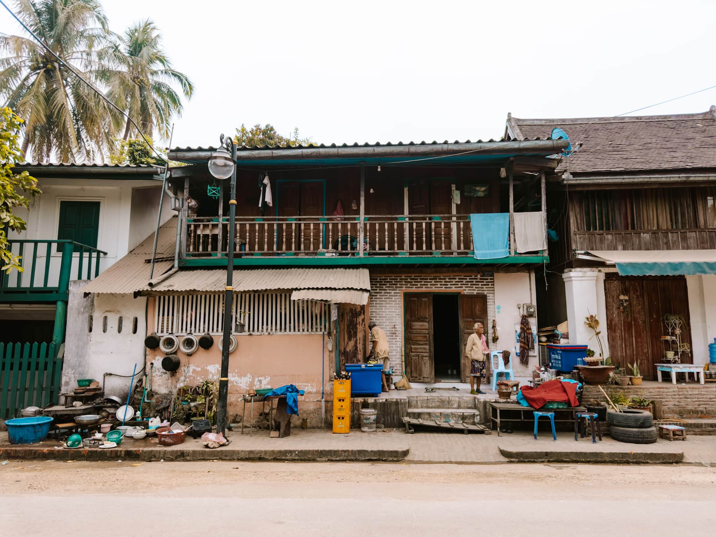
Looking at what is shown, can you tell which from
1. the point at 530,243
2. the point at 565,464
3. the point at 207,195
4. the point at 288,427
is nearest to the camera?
the point at 565,464

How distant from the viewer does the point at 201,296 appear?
32.5ft

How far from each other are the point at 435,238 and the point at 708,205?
23.4 ft

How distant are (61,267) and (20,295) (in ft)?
3.96

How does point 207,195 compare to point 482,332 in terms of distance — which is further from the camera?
point 207,195

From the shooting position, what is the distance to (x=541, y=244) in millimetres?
10617

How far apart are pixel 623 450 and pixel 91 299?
446 inches

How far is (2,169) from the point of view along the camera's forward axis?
861cm

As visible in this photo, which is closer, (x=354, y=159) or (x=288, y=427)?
(x=288, y=427)

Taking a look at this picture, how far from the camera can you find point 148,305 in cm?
997

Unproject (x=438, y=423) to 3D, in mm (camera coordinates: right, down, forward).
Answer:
(1629, 3155, 8969)

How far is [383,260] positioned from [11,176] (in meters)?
8.13

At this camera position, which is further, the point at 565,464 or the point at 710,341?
the point at 710,341

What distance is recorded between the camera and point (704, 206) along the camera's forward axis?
37.7 ft

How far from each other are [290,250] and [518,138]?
774 cm

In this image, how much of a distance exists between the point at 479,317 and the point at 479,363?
1630mm

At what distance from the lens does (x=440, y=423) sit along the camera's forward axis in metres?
9.02

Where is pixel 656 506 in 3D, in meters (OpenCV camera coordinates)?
(3.39, 2.70, 5.02)

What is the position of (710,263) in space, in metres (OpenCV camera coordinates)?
(7.92, -0.12, 9.94)

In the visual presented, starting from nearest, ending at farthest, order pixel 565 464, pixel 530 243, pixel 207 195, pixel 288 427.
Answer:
1. pixel 565 464
2. pixel 288 427
3. pixel 530 243
4. pixel 207 195

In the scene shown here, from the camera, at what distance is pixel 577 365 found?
9828 mm

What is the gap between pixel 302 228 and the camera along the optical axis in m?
11.4

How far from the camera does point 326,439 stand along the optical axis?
27.2 ft
